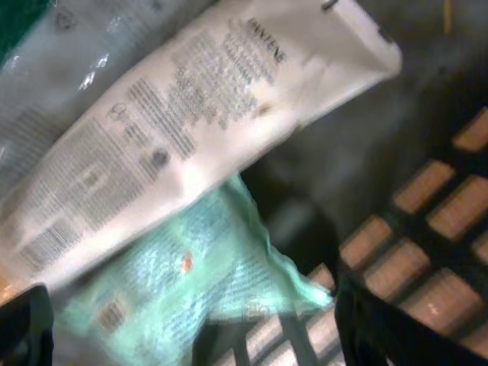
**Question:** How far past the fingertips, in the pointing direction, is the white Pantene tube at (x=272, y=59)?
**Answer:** about 7.2 centimeters

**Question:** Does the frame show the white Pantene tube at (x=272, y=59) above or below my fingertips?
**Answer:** above

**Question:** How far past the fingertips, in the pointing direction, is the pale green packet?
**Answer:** about 5.8 centimeters

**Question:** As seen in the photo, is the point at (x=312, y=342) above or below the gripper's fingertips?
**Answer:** below

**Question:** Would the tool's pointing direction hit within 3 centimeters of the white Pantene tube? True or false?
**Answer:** false

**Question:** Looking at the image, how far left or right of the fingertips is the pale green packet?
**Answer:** right by 0.4 centimeters

